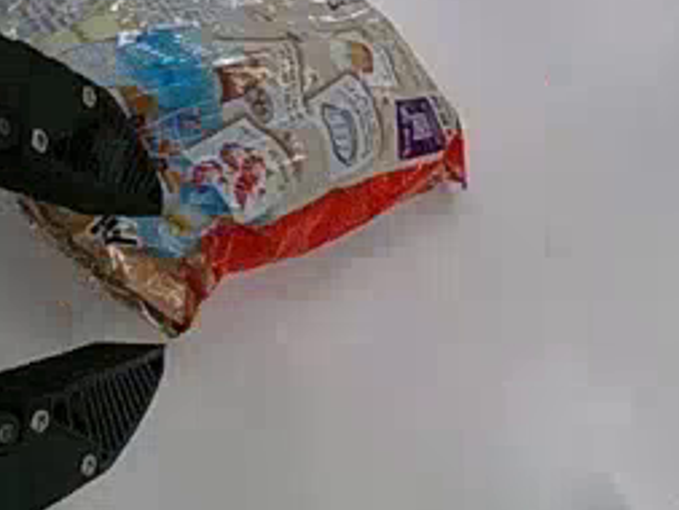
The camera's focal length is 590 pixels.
> Let me know the depth of the point at <377, 422>. In centimetres, please.
25.6
> How far off is the point at <640, 6> from whoever took this picture, in centimetres?
44.4
> i need the depth for the point at <594, 438>
In centimetres, please.
29.1
> Which one is farther, camera-wise: the point at <669, 261> or the point at <420, 242>?
point at <669, 261>
